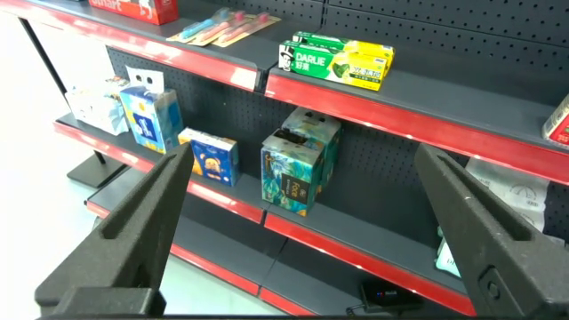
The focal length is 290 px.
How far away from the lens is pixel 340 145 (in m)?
0.90

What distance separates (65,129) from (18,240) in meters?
0.55

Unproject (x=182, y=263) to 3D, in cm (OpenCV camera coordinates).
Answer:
(-40.1, 37.9, 111.6)

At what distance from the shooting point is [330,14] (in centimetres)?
68.3

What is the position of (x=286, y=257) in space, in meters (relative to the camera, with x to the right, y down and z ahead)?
(0.000, 0.338, 1.069)

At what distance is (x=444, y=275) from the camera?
682 millimetres

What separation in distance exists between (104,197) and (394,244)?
1080 millimetres

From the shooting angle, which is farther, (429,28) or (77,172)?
(77,172)

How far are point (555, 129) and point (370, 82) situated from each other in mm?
262

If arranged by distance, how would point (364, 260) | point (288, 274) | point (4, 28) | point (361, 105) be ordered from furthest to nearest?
point (4, 28), point (288, 274), point (364, 260), point (361, 105)

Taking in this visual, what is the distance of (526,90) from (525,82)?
0.04 metres

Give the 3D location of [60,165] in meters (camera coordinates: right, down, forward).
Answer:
(-1.131, 0.002, 1.436)

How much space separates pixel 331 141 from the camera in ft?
2.42

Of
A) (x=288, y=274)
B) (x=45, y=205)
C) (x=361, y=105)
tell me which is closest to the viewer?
(x=361, y=105)

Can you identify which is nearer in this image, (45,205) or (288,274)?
(288,274)

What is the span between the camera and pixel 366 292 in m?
0.98

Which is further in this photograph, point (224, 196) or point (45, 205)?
point (45, 205)

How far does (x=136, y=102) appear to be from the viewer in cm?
79.4

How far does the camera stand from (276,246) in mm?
1094

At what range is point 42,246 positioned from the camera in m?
1.13

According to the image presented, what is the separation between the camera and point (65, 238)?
45.85 inches

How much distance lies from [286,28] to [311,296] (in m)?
0.82

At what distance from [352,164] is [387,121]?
0.47m
